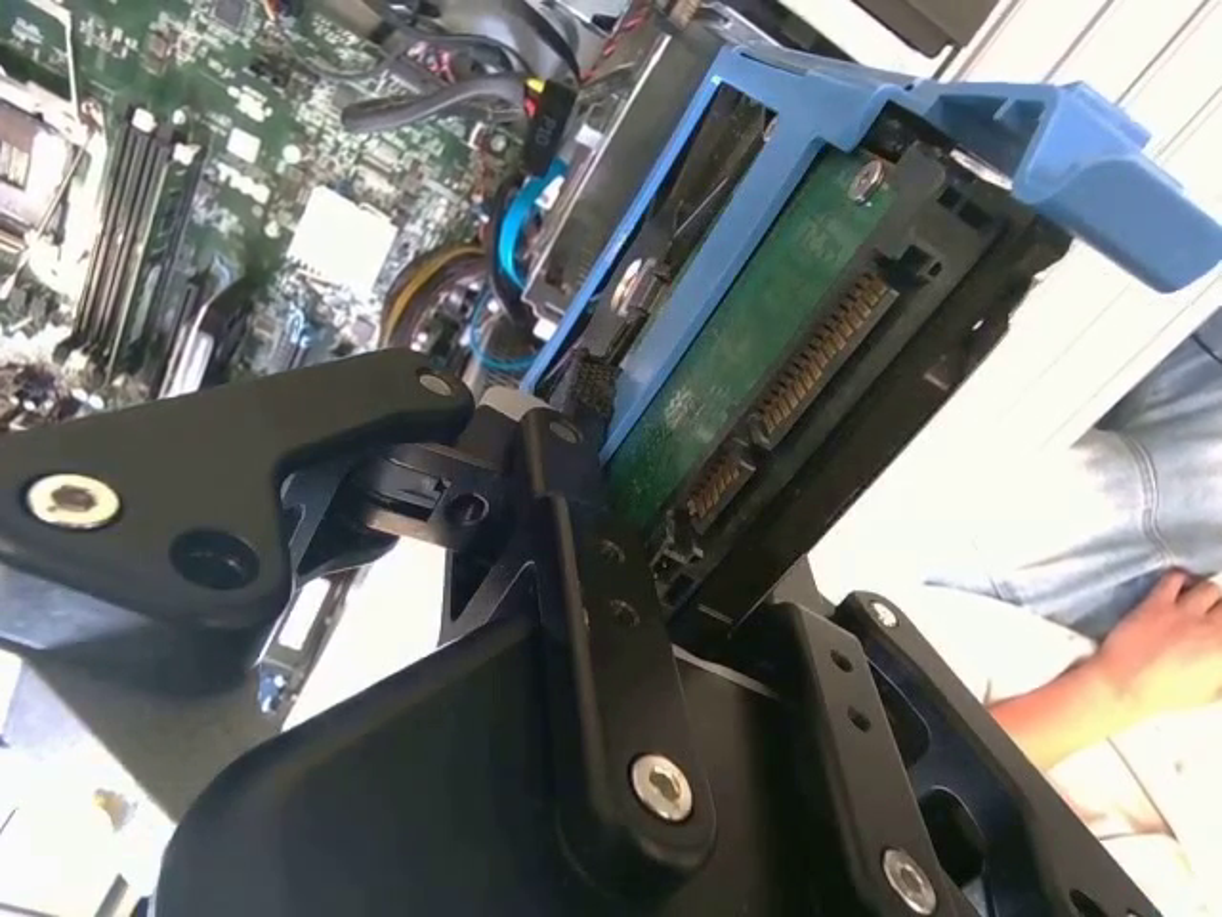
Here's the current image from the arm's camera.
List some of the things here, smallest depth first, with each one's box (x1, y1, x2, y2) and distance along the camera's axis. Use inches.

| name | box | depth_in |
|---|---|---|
| black cable | [340, 75, 525, 134] | 7.9 |
| blue cable | [496, 159, 567, 288] | 11.8 |
| black cable | [485, 176, 535, 331] | 13.0 |
| black cable | [372, 0, 535, 75] | 13.3 |
| black cable | [273, 17, 407, 82] | 13.8 |
| green computer motherboard | [0, 0, 514, 373] | 14.0 |

